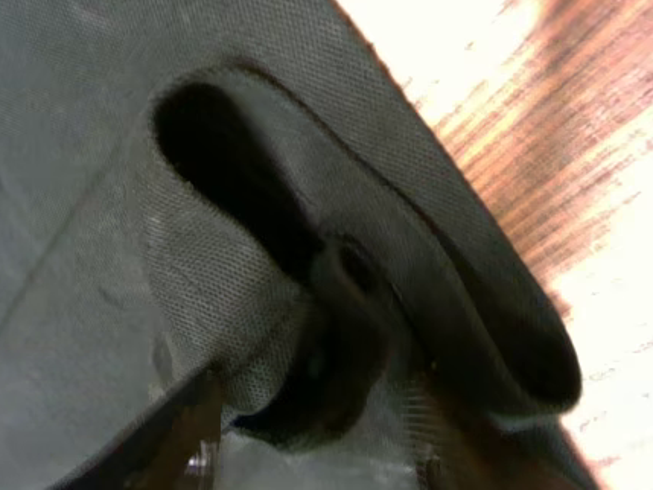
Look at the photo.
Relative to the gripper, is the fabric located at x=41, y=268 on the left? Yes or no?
Yes

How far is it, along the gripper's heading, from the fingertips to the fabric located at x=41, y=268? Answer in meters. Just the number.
0.052

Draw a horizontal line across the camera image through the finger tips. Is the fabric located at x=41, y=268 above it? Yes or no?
Yes

